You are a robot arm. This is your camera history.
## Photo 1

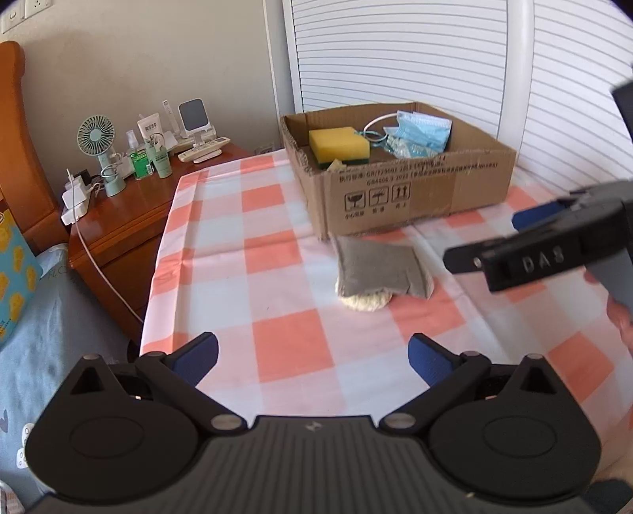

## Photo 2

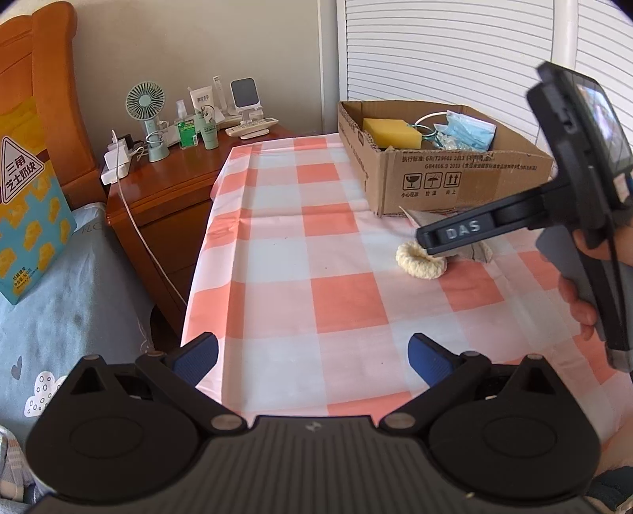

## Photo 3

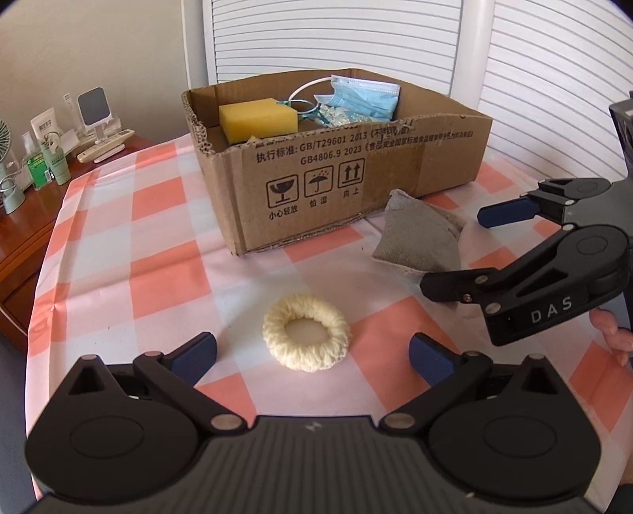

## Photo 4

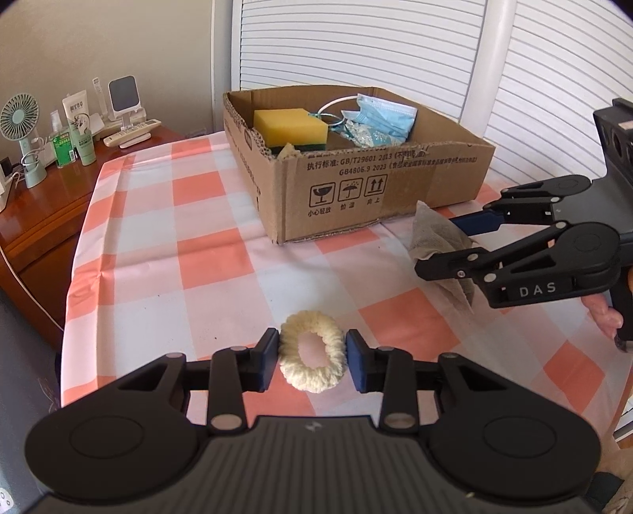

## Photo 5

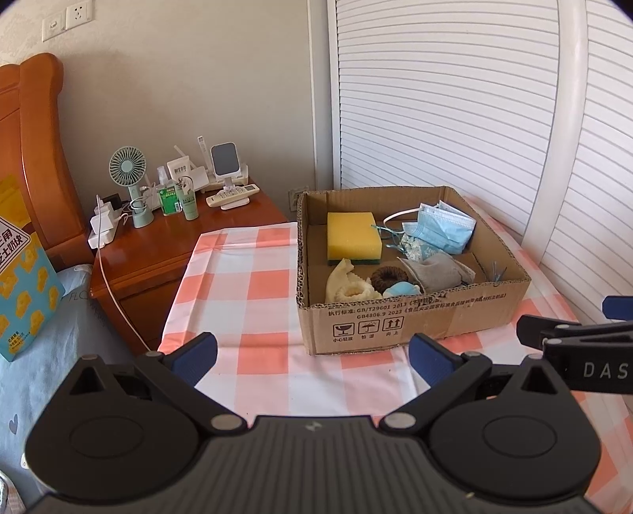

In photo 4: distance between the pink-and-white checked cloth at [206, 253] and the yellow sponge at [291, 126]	16.8 centimeters
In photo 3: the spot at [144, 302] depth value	16.5 centimeters
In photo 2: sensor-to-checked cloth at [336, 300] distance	23.3 centimeters
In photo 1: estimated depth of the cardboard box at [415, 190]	27.3 centimeters
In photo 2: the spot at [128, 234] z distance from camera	50.9 centimeters
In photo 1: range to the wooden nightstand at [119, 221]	49.0 centimeters
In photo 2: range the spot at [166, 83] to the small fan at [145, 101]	20.0 centimeters
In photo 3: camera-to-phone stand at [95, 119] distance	42.4 centimeters
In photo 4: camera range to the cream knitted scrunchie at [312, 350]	14.9 centimeters
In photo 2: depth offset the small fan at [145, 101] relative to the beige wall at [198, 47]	-10.6 centimeters
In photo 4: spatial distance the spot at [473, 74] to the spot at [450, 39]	9.3 centimeters
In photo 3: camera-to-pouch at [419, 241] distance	18.3 centimeters
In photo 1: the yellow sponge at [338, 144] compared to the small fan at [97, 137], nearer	the yellow sponge
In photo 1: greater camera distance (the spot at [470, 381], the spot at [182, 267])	the spot at [182, 267]
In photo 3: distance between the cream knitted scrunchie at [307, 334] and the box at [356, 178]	10.6 centimeters
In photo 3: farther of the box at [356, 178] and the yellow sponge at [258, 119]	the yellow sponge
